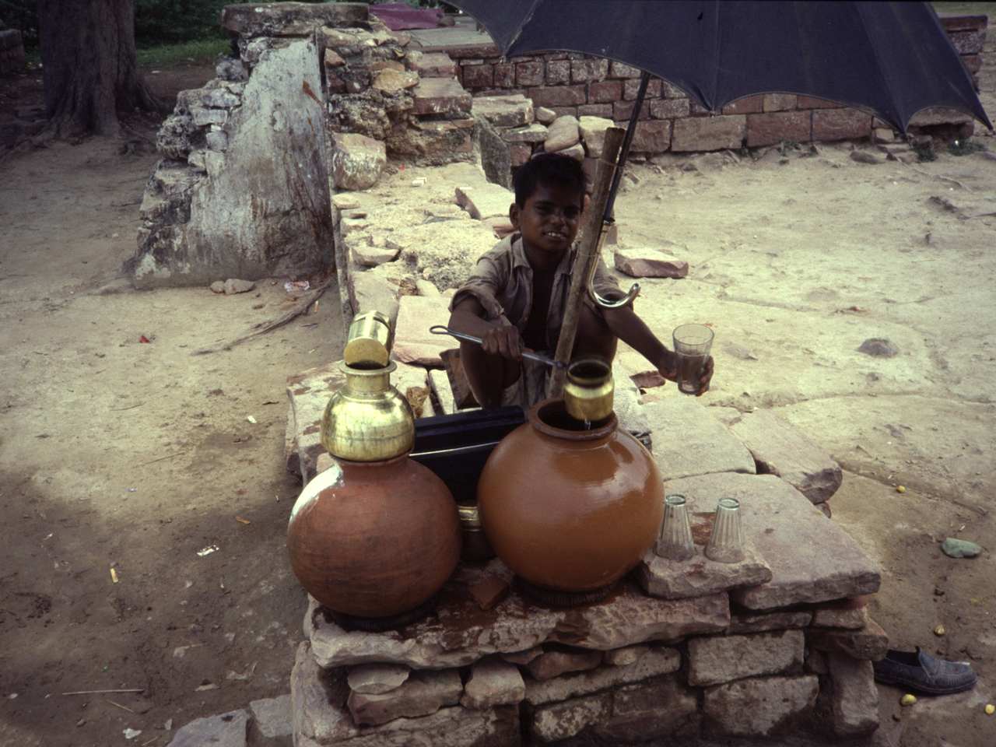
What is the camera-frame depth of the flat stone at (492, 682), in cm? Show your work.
Edge pixels: (464, 686), (525, 686)
Real span parallel to the image plane ≈ 14.2 cm
Span in pixels = 525 - 464 = 61 px
Focal length ≈ 770 px
Distance = focal length * real span / span in pixels = 770 * 14.2 / 61 = 179.2 cm
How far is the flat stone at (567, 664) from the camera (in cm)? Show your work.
Edge pixels: (528, 669), (601, 652)
Real span parallel to the image plane ≈ 18.3 cm
Span in pixels = sqrt((601 - 528)^2 + (669 - 652)^2) = 75 px
Distance = focal length * real span / span in pixels = 770 * 18.3 / 75 = 187.9 cm
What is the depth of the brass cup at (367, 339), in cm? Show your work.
Edge pixels: (370, 310), (370, 368)
Real span parallel to the image plane ≈ 12.7 cm
Span in pixels = 368 - 310 = 58 px
Distance = focal length * real span / span in pixels = 770 * 12.7 / 58 = 168.6 cm
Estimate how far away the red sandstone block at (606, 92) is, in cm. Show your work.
Edge pixels: (588, 93), (621, 91)
Real span parallel to the image plane ≈ 37.4 cm
Span in pixels = sqrt((621 - 588)^2 + (93 - 91)^2) = 33 px
Distance = focal length * real span / span in pixels = 770 * 37.4 / 33 = 872.7 cm
